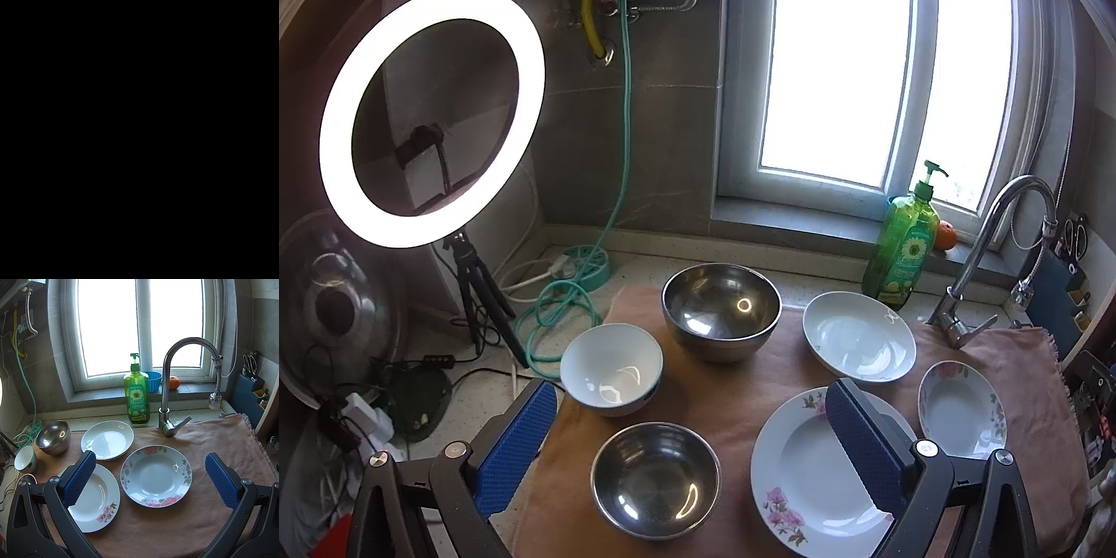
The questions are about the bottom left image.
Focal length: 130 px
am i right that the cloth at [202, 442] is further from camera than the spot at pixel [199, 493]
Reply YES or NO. YES
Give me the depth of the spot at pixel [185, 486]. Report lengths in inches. I'd say 10.9 in.
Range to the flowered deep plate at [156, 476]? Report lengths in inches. 13.0 in, roughly.
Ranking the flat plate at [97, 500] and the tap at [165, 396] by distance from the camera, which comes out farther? Looks like the tap.
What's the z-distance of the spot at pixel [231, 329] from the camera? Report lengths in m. Approximately 0.394 m.
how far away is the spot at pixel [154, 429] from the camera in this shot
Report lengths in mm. Looks like 471 mm.
